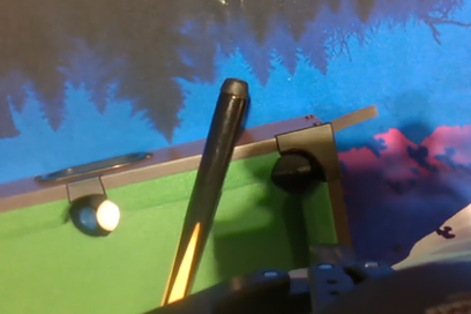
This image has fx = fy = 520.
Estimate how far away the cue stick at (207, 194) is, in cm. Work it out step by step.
True size ≈ 1.8 cm
Endpoints: (193, 190), (220, 198)
Size in the image = √((220 − 193)² + (198 − 190)²) = 28 px
Distance from the camera = focal length × true size / size in the image = 520 × 1.8 / 28 = 33.4 cm
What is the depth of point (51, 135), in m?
0.418
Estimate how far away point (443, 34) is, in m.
0.412
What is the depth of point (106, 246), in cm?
39.0
